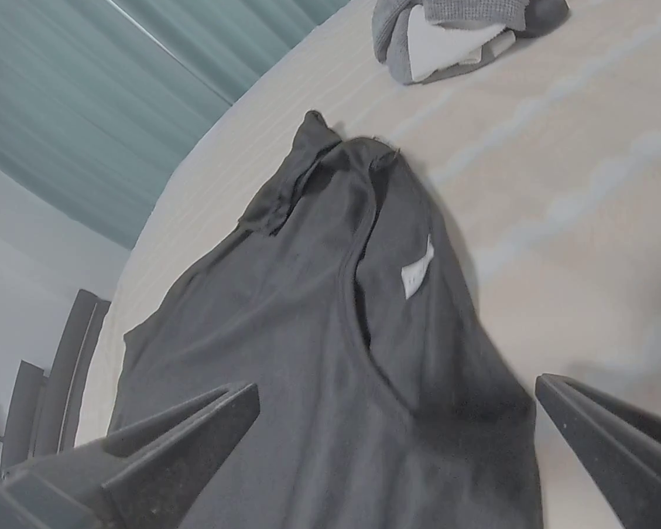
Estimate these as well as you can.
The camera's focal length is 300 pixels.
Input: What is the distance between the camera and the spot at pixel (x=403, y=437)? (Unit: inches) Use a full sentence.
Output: The z-distance from the camera to the spot at pixel (x=403, y=437) is 5.1 inches.
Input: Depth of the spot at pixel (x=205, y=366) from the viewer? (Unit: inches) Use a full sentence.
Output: The range from the camera to the spot at pixel (x=205, y=366) is 11.5 inches.
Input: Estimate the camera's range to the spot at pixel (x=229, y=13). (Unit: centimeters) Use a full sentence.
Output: From where the picture was taken, the spot at pixel (x=229, y=13) is about 109.4 centimeters away.
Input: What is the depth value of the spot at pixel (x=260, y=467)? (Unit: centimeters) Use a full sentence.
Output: The spot at pixel (x=260, y=467) sits 18.5 centimeters from the camera.
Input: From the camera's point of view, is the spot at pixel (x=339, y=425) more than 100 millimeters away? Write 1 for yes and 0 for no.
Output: 1
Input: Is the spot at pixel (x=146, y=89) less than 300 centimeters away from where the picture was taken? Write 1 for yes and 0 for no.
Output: 1
